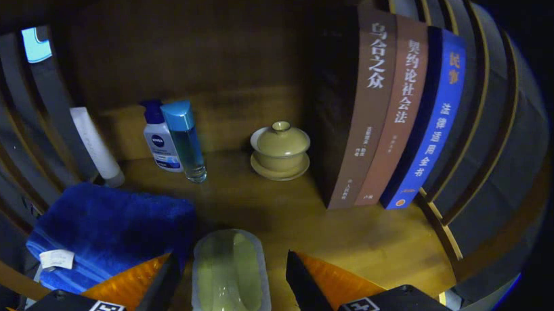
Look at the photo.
What's the z-distance of the wooden countertop at <377, 243> from the camera? No need to be exact. Spell it out.
twenty-three centimetres
Depth of the pale oval dish at <229, 279> from the viewer? No need to be exact. Spell it out.
sixteen centimetres
What's the camera depth reading for the folded blue towel at <112, 231>? No need to be exact. Spell it out.
sixteen centimetres
Compared with point <112, 234>, is point <252, 141> closer to the camera?
nope
From the camera, how far is point <172, 111>? No need to be exact. Spell it out.
twenty-three centimetres
Work out how far point <90, 72> is from the camera's viewpoint. No need to be exact. Spell it out.
twenty-four centimetres
Tell me the distance from the viewpoint to point <44, 155>. No need to be exact. Spell it out.
seventeen centimetres
